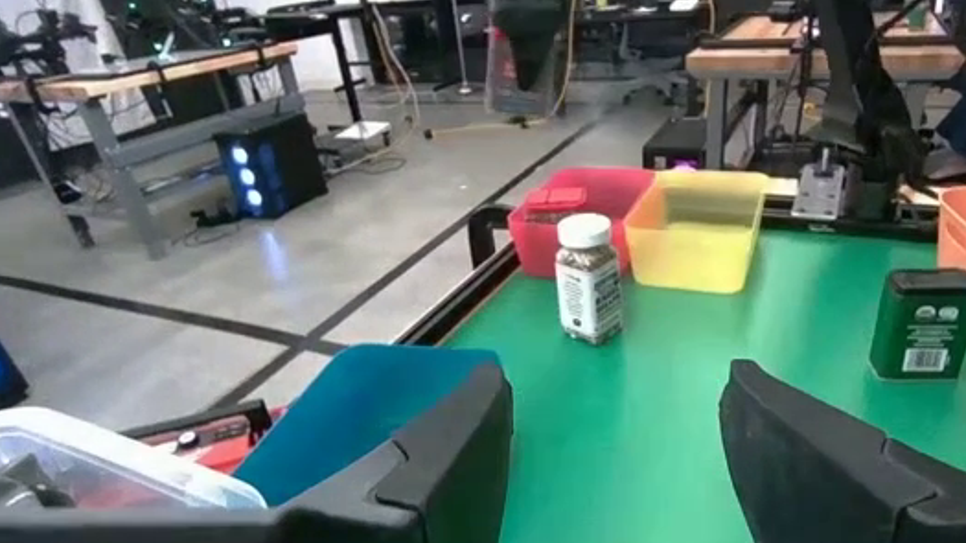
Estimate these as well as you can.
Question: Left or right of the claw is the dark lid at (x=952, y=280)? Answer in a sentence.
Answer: Relative to my fingers, the dark lid at (x=952, y=280) is on my right.

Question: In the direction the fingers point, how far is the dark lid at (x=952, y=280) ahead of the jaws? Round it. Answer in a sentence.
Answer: Ignoring sideways offset, the dark lid at (x=952, y=280) is ahead of the fingertips along the approach axis by 30 cm.

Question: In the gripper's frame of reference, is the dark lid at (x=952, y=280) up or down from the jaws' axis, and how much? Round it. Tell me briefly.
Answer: Move 8 cm down.

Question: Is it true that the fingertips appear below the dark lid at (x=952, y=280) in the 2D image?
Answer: Yes.

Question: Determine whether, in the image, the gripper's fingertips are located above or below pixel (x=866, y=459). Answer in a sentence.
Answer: In the image, the gripper's fingertips are above pixel (x=866, y=459).

